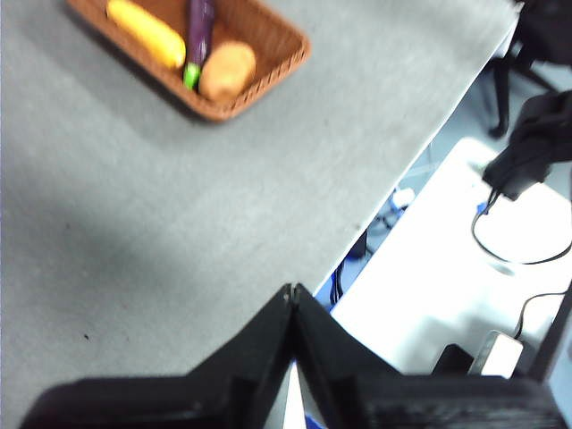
the point at <464, 15> depth from viewpoint - 70 cm
distance from camera to the point at <31, 346> - 38 cm
the point at <195, 295> depth from viewpoint - 43 cm
the point at <31, 346> / the point at <48, 163> distance - 20 cm
range to the point at <328, 155> - 53 cm
est. distance the point at <328, 155> to the point at <464, 15> - 40 cm
estimated depth of the point at <48, 163> - 46 cm
